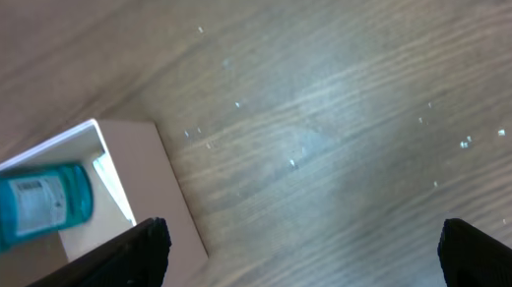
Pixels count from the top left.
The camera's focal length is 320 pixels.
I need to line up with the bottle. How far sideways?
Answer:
Left: 287 millimeters.
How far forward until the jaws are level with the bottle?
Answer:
207 millimeters.
